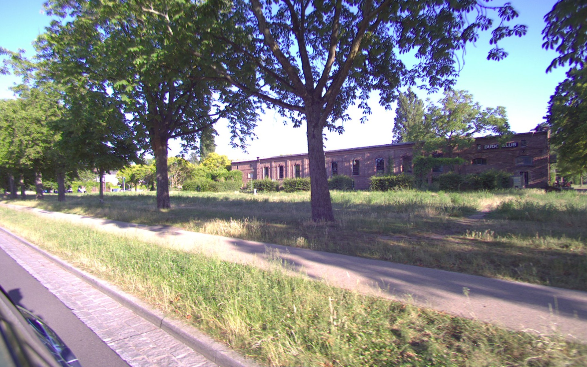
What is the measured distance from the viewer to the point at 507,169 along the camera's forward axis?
122 ft

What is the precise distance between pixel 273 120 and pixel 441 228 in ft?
24.2

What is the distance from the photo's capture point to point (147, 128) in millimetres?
14728

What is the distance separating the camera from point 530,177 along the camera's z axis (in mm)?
35665

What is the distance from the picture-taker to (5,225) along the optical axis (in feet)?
43.4

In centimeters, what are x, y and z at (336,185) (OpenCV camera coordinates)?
(691, 46, 4422)

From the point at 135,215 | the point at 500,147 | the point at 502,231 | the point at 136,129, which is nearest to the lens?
the point at 502,231

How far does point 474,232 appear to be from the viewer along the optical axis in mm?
7154

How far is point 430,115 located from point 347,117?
30738 mm

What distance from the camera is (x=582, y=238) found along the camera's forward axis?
578 cm

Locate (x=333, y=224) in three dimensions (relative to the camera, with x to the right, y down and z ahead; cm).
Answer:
(124, 113, 851)

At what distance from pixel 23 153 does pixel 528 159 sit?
53460mm

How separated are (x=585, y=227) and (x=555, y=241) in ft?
8.62

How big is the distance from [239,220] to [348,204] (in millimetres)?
5599

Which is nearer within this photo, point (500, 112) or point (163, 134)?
point (163, 134)

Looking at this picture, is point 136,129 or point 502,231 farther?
point 136,129

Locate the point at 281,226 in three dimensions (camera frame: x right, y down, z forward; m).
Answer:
(-0.22, 1.25, 8.93)

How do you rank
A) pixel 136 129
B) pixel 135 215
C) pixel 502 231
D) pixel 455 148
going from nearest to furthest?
pixel 502 231 < pixel 135 215 < pixel 136 129 < pixel 455 148

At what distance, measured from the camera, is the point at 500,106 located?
1405 inches

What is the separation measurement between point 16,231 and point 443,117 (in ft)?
132

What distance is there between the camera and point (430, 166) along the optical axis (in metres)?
32.3

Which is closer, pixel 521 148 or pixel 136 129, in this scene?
pixel 136 129

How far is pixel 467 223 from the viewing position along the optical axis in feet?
29.9
